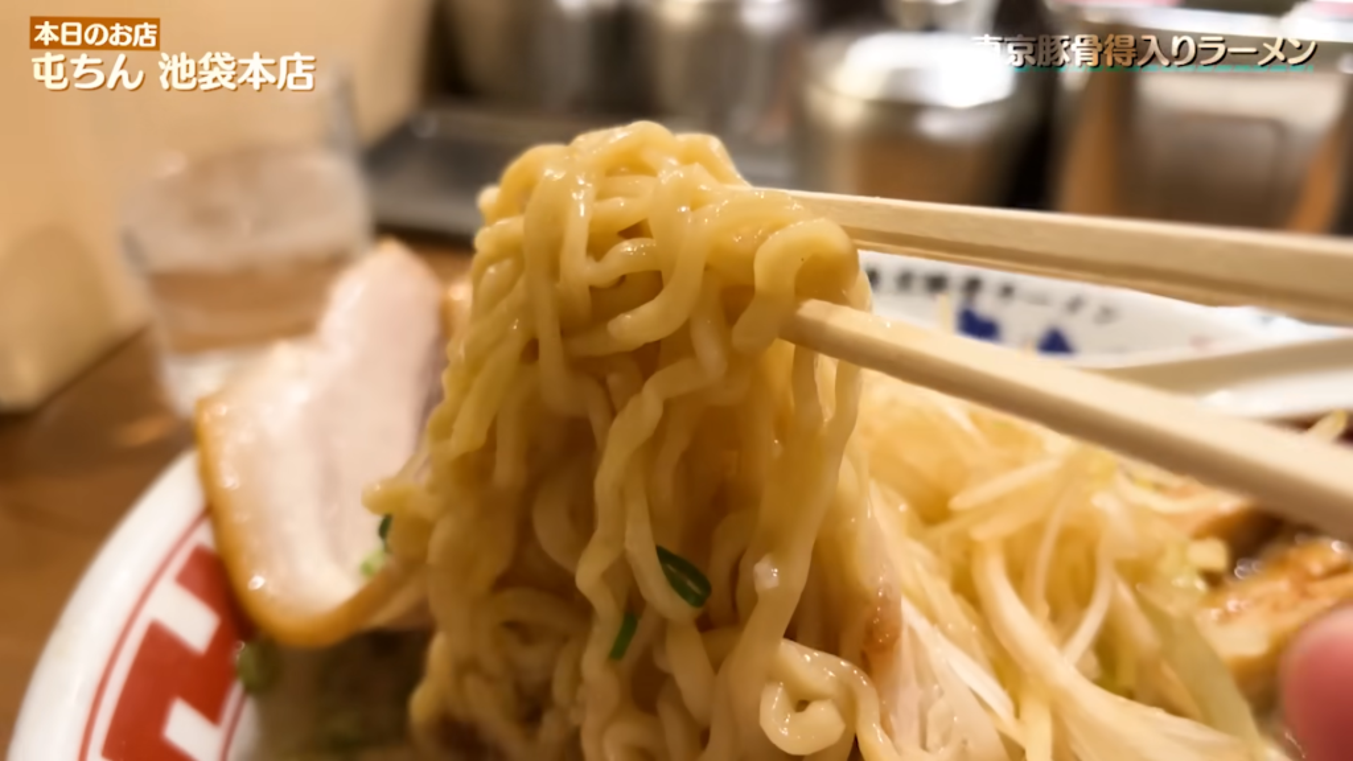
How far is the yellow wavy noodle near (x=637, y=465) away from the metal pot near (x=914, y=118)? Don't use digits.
twenty-three centimetres
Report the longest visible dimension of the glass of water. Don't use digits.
eleven centimetres
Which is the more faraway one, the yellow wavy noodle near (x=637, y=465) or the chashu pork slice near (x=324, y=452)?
the chashu pork slice
